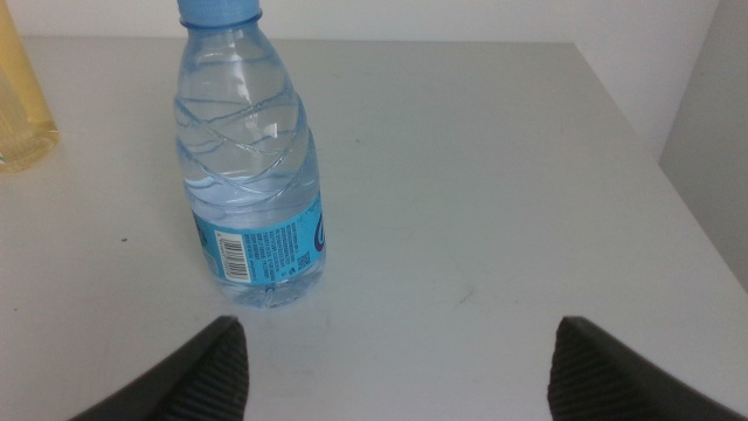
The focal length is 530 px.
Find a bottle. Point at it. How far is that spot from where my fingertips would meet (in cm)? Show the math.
Where the fingertips would meet: at (399, 355), depth ≈ 11.9 cm
Bottle: at (246, 140), depth ≈ 22.6 cm
Forward = object depth - fingertip depth = 22.6 - 11.9 = 10.7 cm
Right of the fingertips ≈ -5.9 cm
Down from the fingertips ≈ -6.3 cm
Distance = √(forward² + right² + down²) = √(10.7² + (-5.9)² + (-6.3)²) = 13.7 cm
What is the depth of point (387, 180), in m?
0.39
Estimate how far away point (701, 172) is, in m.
0.62
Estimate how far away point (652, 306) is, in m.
0.29
